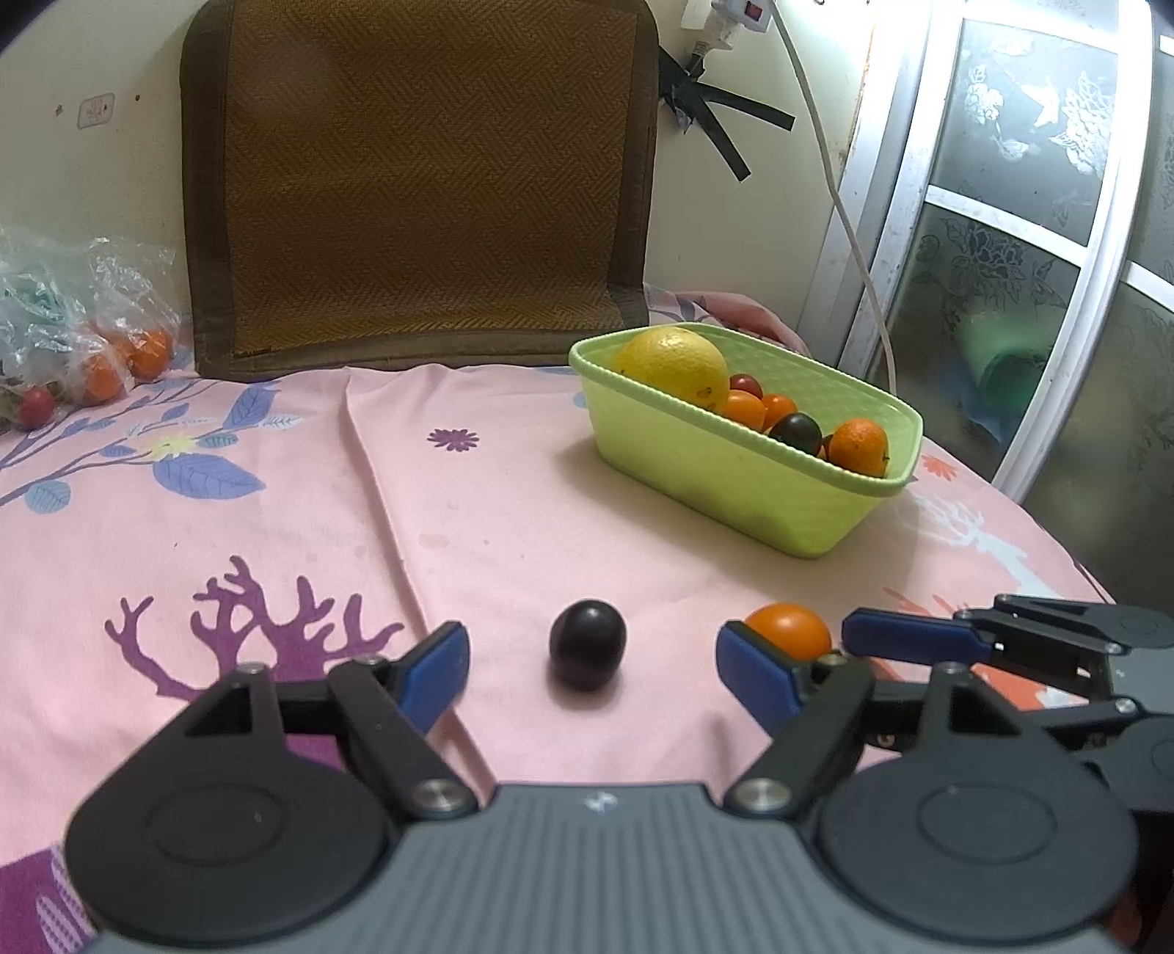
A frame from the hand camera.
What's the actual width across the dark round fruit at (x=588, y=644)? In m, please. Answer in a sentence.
The width across the dark round fruit at (x=588, y=644) works out to 0.022 meters.
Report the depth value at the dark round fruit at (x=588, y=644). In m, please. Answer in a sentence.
The depth of the dark round fruit at (x=588, y=644) is 0.149 meters.
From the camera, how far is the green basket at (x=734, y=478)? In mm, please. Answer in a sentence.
The green basket at (x=734, y=478) appears at a camera distance of 223 millimeters.
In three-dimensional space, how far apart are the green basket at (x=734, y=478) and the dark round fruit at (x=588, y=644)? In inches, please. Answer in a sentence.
A string stretched from the green basket at (x=734, y=478) to the dark round fruit at (x=588, y=644) would measure 4.2 inches.
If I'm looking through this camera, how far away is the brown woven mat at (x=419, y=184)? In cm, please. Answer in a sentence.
From where the picture was taken, the brown woven mat at (x=419, y=184) is about 33.4 centimeters away.
